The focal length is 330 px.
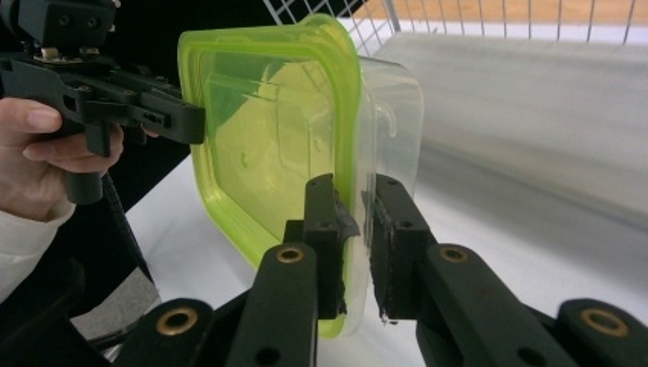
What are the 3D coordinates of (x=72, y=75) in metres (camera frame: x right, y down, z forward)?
(-0.151, -0.065, 0.198)

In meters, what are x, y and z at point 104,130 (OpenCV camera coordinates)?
(-0.135, -0.032, 0.203)

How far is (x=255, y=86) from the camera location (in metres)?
0.169

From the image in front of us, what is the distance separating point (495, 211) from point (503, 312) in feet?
0.787

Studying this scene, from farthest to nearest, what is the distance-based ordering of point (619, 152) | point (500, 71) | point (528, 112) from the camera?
1. point (500, 71)
2. point (528, 112)
3. point (619, 152)

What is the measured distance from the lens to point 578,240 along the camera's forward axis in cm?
22.7

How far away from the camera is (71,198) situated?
25.2 centimetres

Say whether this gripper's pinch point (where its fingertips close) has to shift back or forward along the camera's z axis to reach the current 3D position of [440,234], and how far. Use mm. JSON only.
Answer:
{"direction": "forward", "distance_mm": 163}

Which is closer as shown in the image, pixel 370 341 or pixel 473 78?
pixel 370 341

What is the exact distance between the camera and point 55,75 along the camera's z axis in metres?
0.184

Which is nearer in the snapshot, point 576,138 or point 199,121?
point 199,121

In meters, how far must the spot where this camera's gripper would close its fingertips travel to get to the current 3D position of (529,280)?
0.186

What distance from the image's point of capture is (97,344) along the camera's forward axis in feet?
3.985

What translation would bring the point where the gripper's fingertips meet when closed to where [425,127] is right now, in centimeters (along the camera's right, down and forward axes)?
(9.4, -6.2, 22.0)

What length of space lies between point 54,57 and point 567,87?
38.5 cm

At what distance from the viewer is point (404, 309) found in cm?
7.7

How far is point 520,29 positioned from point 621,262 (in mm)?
259

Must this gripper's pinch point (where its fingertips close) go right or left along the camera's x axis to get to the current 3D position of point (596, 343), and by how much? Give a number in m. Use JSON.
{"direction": "right", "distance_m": 0.031}

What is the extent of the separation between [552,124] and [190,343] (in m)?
0.312

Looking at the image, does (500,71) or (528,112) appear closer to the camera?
(528,112)

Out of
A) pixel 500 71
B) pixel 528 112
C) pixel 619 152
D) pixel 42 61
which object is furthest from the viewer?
pixel 500 71

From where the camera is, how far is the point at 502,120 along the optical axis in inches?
11.62

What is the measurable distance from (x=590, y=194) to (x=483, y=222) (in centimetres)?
7.2

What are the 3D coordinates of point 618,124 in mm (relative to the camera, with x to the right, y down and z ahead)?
(219, -43, 245)

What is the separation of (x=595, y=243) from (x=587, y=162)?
0.059 metres

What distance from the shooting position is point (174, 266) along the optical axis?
395mm

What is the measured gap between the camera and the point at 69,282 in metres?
0.397
